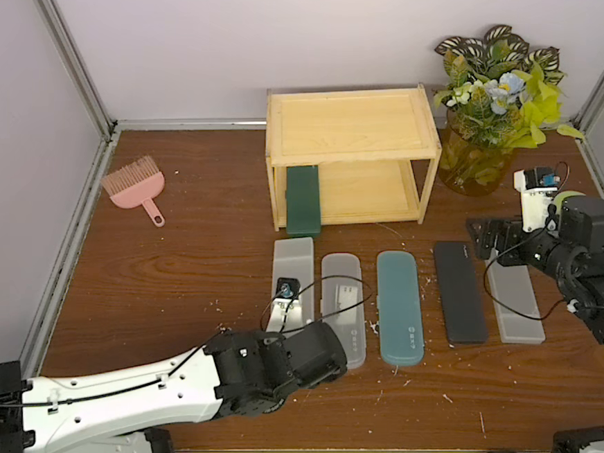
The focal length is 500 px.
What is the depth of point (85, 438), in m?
0.454
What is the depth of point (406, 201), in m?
1.062
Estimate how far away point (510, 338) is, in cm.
87.3
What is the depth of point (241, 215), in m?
1.074
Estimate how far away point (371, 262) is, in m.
0.988
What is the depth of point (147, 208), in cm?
107.7
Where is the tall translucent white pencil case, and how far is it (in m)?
(519, 312), 0.701 m
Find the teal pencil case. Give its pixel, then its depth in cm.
(402, 336), 88.0 cm
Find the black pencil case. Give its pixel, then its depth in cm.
(465, 306), 92.5 cm
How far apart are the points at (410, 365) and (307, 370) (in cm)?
33.8
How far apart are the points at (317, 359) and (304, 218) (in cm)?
44.7
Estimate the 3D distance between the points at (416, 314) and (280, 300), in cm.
32.3
